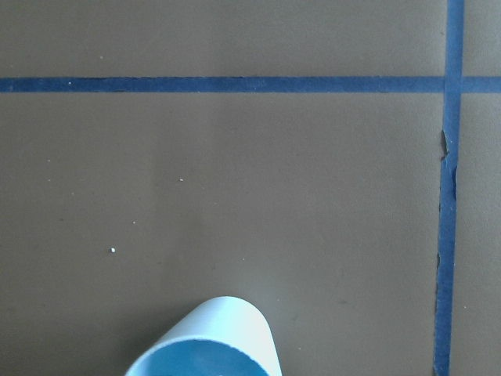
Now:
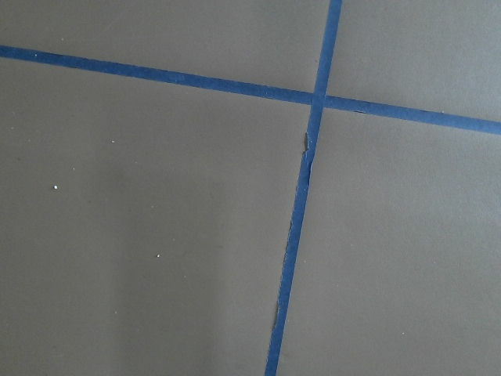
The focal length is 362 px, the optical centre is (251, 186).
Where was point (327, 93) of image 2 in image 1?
[464, 74]
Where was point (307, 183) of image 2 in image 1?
[453, 199]
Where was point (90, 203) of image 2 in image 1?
[161, 265]
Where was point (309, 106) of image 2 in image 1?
[441, 95]
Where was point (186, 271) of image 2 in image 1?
[301, 341]
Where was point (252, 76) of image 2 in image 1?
[357, 66]
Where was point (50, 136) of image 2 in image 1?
[99, 184]
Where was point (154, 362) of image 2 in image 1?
out of view
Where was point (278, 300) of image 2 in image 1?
[434, 366]
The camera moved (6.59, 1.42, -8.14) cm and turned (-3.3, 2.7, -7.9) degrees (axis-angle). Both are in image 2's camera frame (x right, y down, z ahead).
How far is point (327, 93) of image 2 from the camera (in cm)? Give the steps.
Match in image 1: (464, 74)
Lens distortion: small
Corrected for the turn = (464, 74) rotated by (3.3, -2.7, 7.9) degrees = (460, 83)
Shift in x = 460 - 327 = 133 px
Pixels from centre = 460 - 251 = 209 px
Depth = (focal length · move right - pixels from centre · move ahead) / shift = (362 · 6.59 - 209 · (-8.14)) / 133 = (2385.58 - (-1701.26)) / 133 = 4086.84 / 133 = 30.7 cm
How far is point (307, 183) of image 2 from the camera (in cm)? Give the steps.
Match in image 1: (453, 199)
Lens distortion: small
Corrected for the turn = (453, 199) rotated by (3.3, -2.7, 7.9) degrees = (429, 204)
Shift in x = 429 - 307 = 122 px
Pixels from centre = 429 - 251 = 178 px
Depth = (focal length · move right - pixels from centre · move ahead) / shift = (362 · 6.59 - 178 · (-8.14)) / 122 = (2385.58 - (-1448.92)) / 122 = 3834.5 / 122 = 31.4 cm
